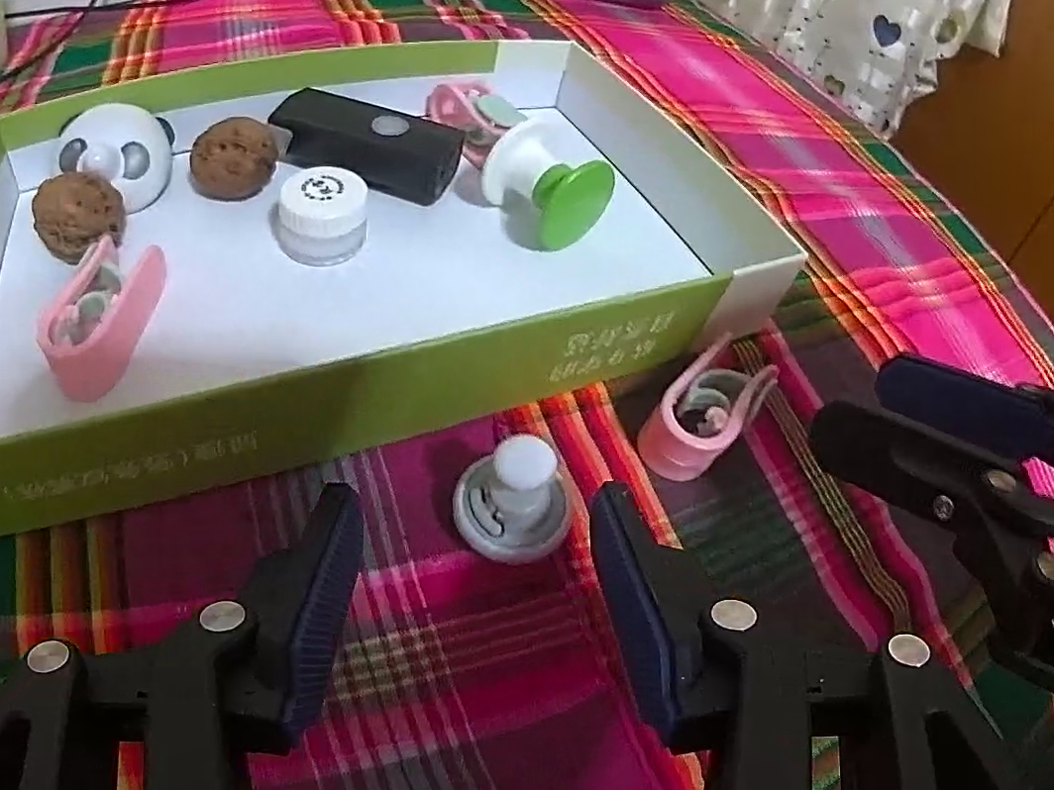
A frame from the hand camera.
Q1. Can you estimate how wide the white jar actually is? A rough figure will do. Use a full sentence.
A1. Measured across, the white jar comes to 3 centimeters.

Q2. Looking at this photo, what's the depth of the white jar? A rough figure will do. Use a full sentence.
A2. The estimated depth of the white jar from the camera is 17 centimeters.

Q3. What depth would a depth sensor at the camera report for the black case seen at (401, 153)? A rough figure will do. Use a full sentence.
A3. From the viewpoint of this photo, the black case seen at (401, 153) is 19 centimeters away.

